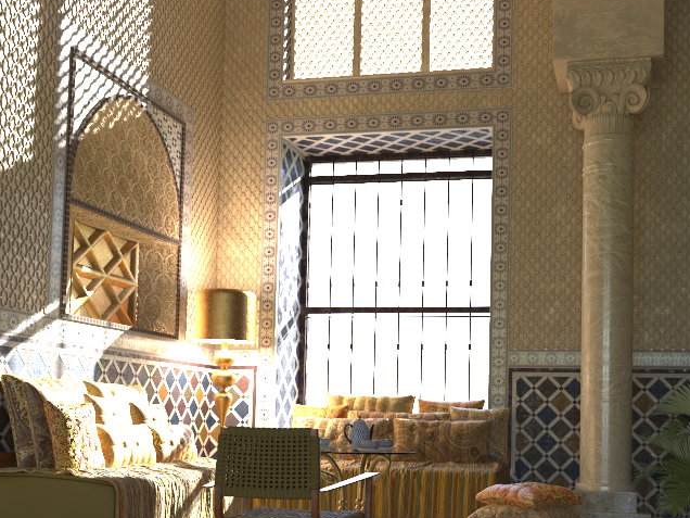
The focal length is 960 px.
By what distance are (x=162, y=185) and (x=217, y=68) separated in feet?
7.79

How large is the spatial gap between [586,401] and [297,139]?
527 cm

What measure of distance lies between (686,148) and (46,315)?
7485mm

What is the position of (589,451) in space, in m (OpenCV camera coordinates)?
(2.72, 2.12, 10.36)

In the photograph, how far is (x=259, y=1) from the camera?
13.4 m

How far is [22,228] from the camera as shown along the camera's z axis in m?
9.01

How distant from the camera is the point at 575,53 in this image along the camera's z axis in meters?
10.9

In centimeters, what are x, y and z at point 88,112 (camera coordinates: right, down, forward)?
(-258, -146, 1017)

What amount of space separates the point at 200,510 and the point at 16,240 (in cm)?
299

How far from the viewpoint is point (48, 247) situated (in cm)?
936

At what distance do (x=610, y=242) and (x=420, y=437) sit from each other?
10.2 ft

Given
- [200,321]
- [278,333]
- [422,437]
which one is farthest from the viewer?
[278,333]

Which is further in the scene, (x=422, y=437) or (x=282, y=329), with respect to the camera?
(x=282, y=329)

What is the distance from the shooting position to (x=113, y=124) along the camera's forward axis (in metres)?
10.6

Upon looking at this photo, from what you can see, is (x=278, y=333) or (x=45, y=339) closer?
(x=45, y=339)

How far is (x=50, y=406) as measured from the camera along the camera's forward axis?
8.23 metres

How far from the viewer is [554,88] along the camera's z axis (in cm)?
1207

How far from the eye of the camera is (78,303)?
33.8 ft

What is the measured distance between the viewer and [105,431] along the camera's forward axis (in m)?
8.82

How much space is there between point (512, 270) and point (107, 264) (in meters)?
4.78

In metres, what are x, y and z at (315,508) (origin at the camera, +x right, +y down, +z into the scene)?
(-0.18, 1.44, 5.48)

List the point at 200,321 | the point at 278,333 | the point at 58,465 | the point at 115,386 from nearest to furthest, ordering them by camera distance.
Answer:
the point at 58,465 → the point at 115,386 → the point at 200,321 → the point at 278,333

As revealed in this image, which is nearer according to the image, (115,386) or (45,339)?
(45,339)
